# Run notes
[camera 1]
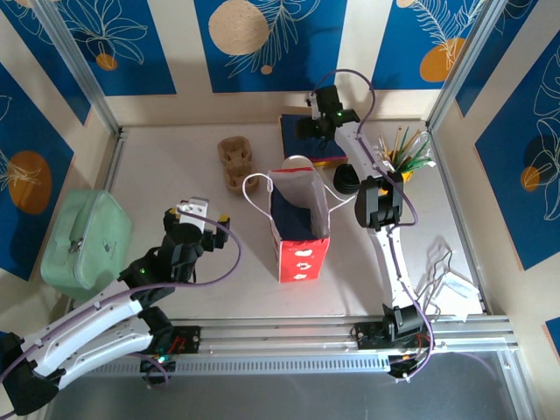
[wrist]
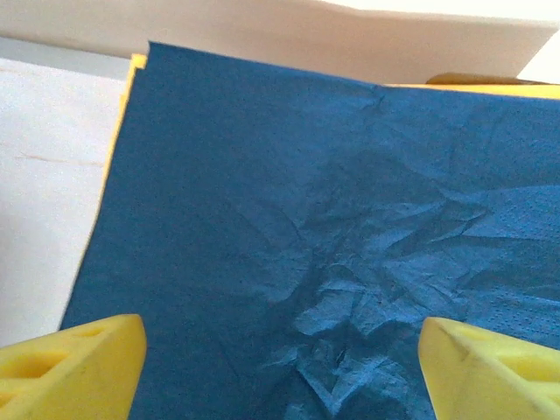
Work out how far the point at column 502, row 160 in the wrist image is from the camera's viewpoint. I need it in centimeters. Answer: 13.5 cm.
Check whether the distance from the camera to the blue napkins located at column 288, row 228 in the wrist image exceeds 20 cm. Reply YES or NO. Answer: NO.
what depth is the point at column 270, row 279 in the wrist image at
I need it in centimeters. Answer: 13.4 cm.
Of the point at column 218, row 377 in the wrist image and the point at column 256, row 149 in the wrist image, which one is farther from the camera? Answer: The point at column 256, row 149 in the wrist image.
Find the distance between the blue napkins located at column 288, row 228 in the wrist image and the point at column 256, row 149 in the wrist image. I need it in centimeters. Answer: 3.6 cm.
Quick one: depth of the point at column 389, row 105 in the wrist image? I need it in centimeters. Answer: 14.7 cm.
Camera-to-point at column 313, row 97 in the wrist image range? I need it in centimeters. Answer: 15.1 cm.
